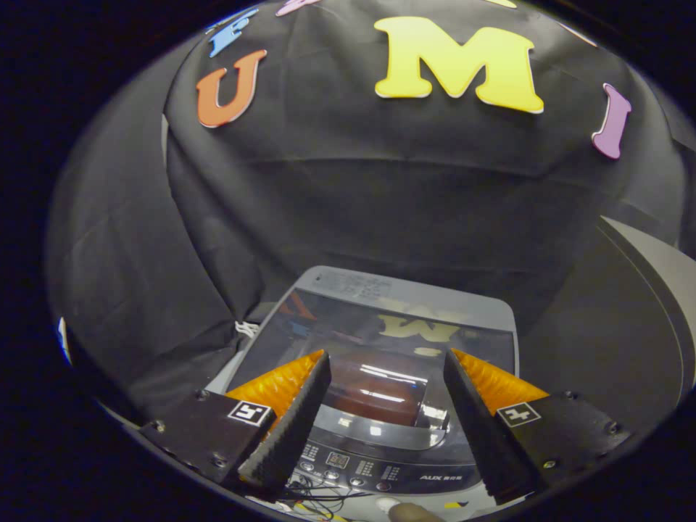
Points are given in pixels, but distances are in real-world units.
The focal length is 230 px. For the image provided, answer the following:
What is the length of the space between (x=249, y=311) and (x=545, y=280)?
119.4cm

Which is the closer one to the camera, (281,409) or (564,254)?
(281,409)

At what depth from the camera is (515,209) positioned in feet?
1.471

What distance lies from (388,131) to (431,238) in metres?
0.331

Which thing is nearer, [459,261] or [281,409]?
[281,409]

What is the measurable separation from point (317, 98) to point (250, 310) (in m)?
0.980

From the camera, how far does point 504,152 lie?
371 millimetres

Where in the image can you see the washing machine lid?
[386, 341]

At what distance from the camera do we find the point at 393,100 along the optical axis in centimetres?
38.0

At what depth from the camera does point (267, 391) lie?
3.74 inches

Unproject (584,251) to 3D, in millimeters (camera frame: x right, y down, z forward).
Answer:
(689, -37, 418)

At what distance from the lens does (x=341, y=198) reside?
58.1 centimetres

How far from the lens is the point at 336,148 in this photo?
497 mm

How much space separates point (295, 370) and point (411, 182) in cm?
50.3

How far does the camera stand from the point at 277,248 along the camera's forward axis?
30.36 inches

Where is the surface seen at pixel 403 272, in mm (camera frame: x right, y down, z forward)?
(165, 39, 684)

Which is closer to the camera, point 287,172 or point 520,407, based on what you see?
point 520,407

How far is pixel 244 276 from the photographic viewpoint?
90.1 centimetres
